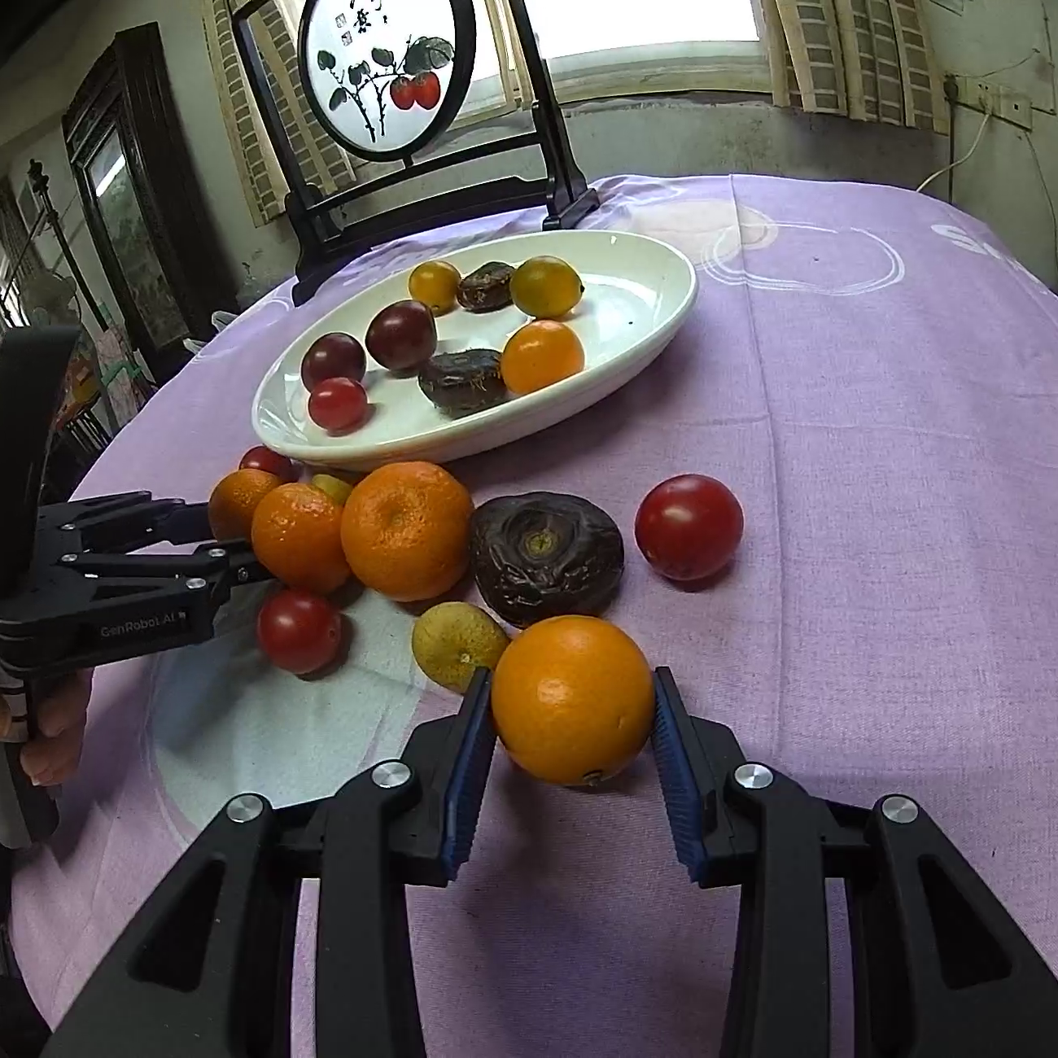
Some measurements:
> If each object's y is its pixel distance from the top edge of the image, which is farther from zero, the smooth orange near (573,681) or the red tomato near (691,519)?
The smooth orange
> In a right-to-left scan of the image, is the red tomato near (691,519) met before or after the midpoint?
Before
